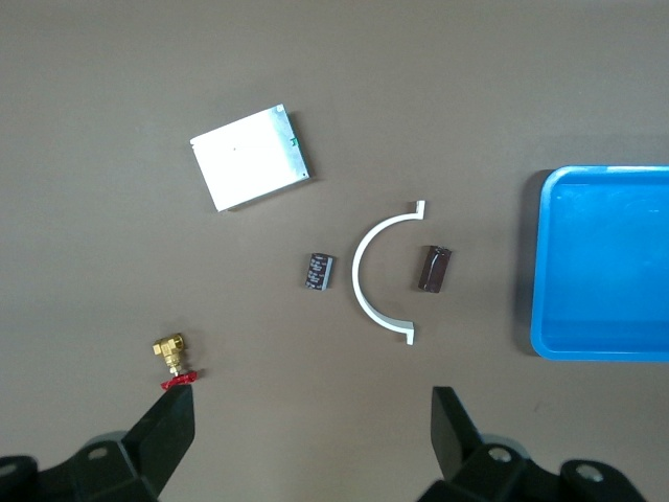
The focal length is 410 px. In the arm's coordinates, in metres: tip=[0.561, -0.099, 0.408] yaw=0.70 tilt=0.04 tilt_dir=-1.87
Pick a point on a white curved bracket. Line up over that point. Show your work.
White curved bracket: at (402, 326)
Where the gripper would land: (339, 267)
Gap right in the image ≈ 0.088 m
Gap up in the image ≈ -0.082 m
Image right, in the arm's axes = (cos(yaw), sin(yaw)) = (cos(0.70), sin(0.70)) = (0.765, 0.644)
Image up, in the arm's axes = (-sin(yaw), cos(yaw)) = (-0.644, 0.765)
Move = gap right × image right + gap up × image up = 0.088 × (0.765, 0.644) + (-0.082) × (-0.644, 0.765) = (0.120, -0.006) m
Goal = tip + move = (0.561, -0.099) + (0.120, -0.006) = (0.681, -0.105) m
Distance to move = √(0.120² + (-0.006)²) = 0.120 m
Lined up to begin with (within 0.02 m)? 0.120 ≥ 0.02, so no
